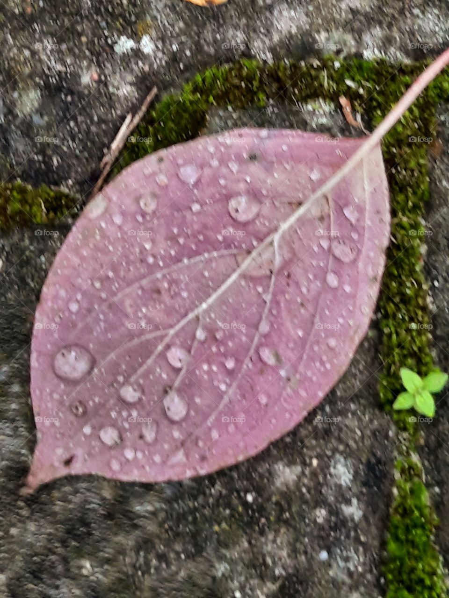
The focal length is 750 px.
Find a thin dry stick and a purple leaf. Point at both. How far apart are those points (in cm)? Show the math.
Thin dry stick: at (121, 140), depth ≈ 12.7 cm
Purple leaf: at (203, 305), depth ≈ 11.8 cm
Difference in the image plane ≈ 3.1 cm
Depth difference = 12.7 − 11.8 = 0.9 cm
Distance = √(difference in the image plane² + depth difference²) = √(3.1² + 0.9²) = 3.2 cm
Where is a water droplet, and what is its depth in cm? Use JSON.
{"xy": [73, 363], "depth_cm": 11.7}
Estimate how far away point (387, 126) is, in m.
0.124
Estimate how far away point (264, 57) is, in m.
0.130
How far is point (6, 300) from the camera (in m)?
0.125
